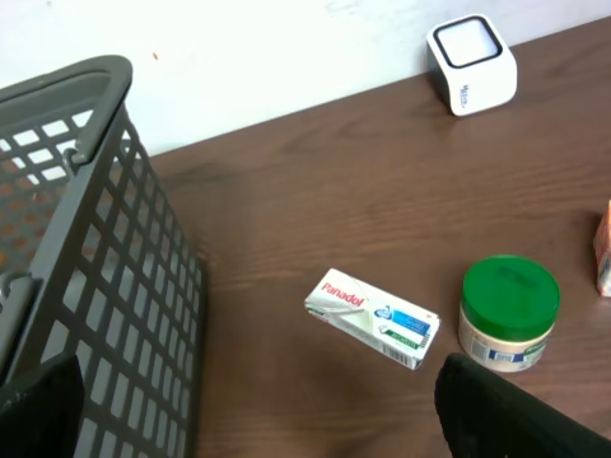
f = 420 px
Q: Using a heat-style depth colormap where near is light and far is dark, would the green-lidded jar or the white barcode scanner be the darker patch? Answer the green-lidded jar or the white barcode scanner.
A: The white barcode scanner
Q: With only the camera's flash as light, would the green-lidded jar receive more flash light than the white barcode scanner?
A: Yes
